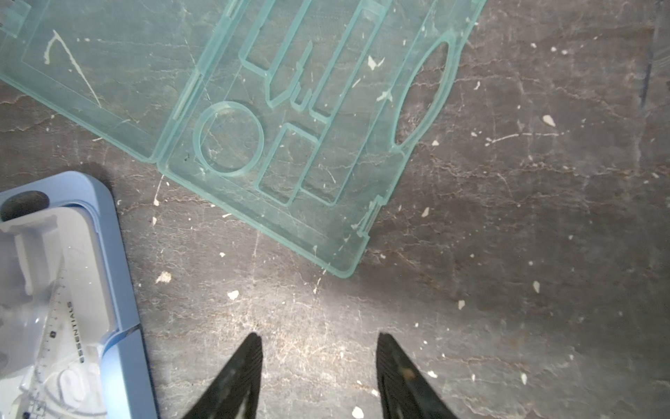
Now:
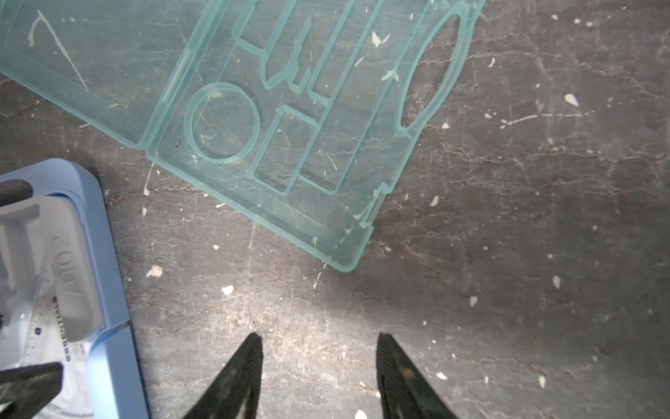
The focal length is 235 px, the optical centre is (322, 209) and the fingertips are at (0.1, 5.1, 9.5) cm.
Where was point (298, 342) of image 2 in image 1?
[299, 344]
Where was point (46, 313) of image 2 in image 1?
[61, 317]
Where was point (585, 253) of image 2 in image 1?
[561, 260]
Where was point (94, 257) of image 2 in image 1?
[107, 264]
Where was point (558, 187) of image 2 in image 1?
[538, 200]
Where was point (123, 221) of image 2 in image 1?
[134, 230]
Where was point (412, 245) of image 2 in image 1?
[405, 253]
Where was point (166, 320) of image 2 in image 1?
[174, 323]
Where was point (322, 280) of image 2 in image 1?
[321, 285]
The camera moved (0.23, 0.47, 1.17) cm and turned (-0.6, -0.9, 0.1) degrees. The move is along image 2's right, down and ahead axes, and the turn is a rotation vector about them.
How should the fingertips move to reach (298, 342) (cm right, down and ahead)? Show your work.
Same point in image 1: (299, 344)
Lens distortion: small
Without the rotation = (299, 344) rotated by (0.6, 0.9, -0.1) degrees = (303, 341)
Parallax in x = 303 - 298 = 5 px, too small to triangulate
Depth by eye ≈ 15.2 cm
Right of the camera ≈ -1.5 cm
Down from the camera ≈ 8.0 cm
Offset = (right, down, depth) - fingertips = (-1.5, 8.0, 15.2) - (0.1, 5.1, 9.5) = (-1.6, 2.9, 5.7) cm
Between the fingers? no
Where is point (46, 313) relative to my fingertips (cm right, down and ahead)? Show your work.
Same point in image 1: (61, 317)
Lens distortion: small
Without the rotation = (61, 317) rotated by (0.6, 0.9, -0.1) degrees = (70, 313)
Parallax in x = 70 - 46 = 24 px
Pixels from centre = 70 - 322 = -252 px
Depth = (focal length · move right - pixels from centre · move ahead) / parallax = (235 · 0.23 - (-252) · 1.17) / 24 = (54.05 - (-294.84)) / 24 = 348.89 / 24 = 14.5 cm
Right of the camera ≈ -17.1 cm
Down from the camera ≈ 6.0 cm
Offset = (right, down, depth) - fingertips = (-17.1, 6.0, 14.5) - (0.1, 5.1, 9.5) = (-17.2, 0.9, 5.0) cm
Between the fingers? no
